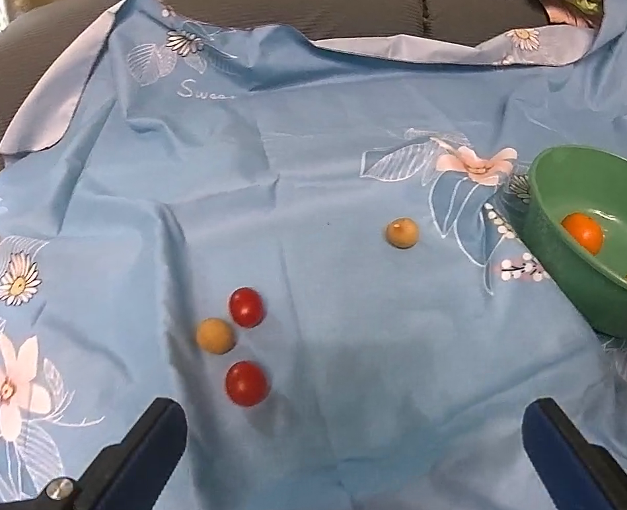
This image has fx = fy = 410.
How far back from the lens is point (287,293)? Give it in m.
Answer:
0.314m
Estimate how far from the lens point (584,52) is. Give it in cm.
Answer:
55.5cm
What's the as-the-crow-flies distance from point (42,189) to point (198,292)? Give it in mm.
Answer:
266mm
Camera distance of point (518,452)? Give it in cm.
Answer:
19.8cm
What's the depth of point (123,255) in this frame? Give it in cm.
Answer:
32.2cm
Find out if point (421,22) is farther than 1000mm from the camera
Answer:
no
